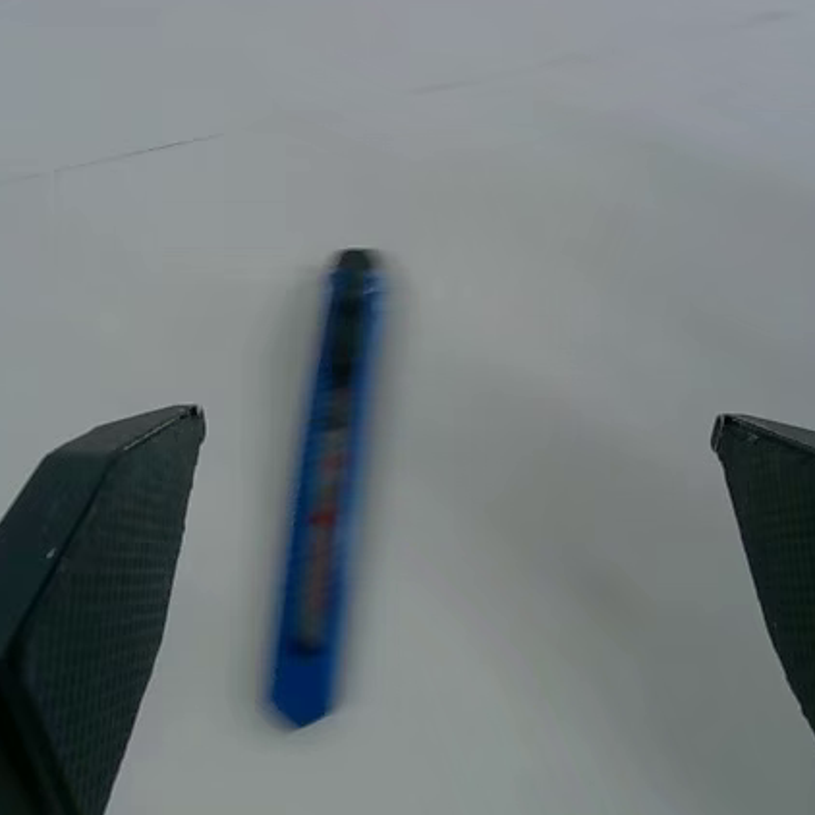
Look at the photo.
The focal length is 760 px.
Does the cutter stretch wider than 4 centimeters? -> No
